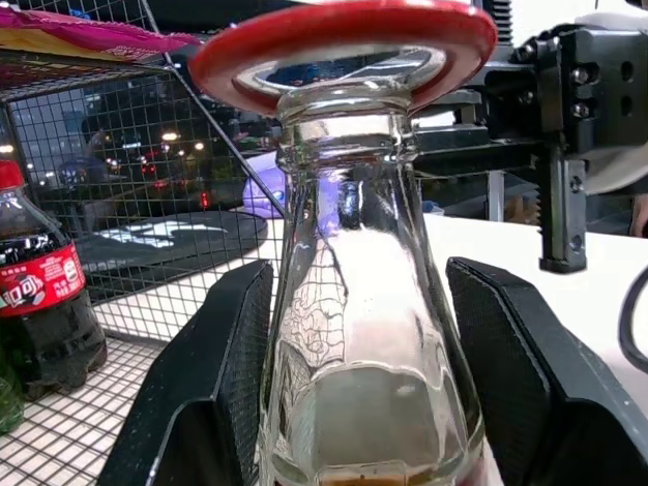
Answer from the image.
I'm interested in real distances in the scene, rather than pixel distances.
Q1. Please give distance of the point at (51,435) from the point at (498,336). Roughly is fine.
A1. 26 centimetres.

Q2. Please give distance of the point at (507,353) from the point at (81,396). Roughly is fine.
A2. 29 centimetres.

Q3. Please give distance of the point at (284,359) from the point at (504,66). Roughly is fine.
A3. 12 centimetres.

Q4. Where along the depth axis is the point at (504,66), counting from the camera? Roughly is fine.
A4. 13 centimetres.

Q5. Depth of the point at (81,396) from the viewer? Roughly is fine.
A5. 27 centimetres.

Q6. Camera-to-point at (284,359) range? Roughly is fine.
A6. 8 centimetres.

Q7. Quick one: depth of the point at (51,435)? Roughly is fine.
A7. 23 centimetres.

